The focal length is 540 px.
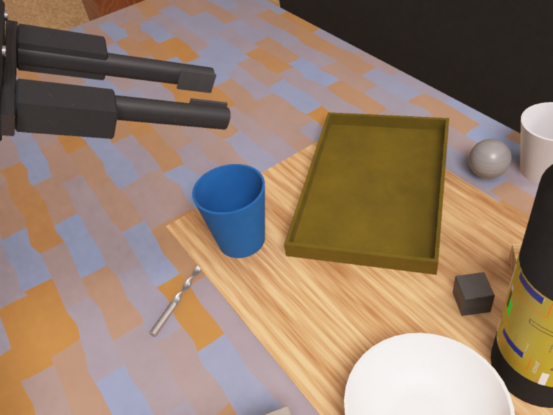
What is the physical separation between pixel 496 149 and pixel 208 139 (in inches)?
17.08

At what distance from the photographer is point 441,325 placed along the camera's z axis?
579 millimetres

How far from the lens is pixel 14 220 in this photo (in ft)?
2.60

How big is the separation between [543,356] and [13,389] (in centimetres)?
53.5

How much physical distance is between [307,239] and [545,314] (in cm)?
31.8

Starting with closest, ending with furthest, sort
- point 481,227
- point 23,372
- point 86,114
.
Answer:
point 86,114 < point 23,372 < point 481,227

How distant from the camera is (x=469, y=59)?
1049 mm

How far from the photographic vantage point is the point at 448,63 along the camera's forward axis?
3.617 feet

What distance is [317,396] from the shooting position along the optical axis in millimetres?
539

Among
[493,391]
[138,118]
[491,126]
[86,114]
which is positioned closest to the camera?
[86,114]

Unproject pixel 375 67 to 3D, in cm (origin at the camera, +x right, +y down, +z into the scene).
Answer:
(17.7, -25.0, 96.4)

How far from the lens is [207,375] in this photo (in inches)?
22.58

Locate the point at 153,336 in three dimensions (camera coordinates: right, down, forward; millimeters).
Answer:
(-141, 147, 616)

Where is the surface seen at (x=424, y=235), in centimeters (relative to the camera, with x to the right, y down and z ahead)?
(18.2, 3.5, 66.7)

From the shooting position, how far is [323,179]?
30.05 inches

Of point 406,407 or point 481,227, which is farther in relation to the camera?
point 481,227

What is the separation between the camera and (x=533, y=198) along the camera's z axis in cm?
69.3

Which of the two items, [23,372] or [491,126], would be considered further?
[491,126]

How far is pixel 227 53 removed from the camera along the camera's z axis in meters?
1.07

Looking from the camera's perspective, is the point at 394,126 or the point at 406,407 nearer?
the point at 406,407

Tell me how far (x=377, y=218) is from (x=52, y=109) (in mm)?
502

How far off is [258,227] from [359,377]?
222mm

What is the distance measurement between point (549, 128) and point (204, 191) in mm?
463
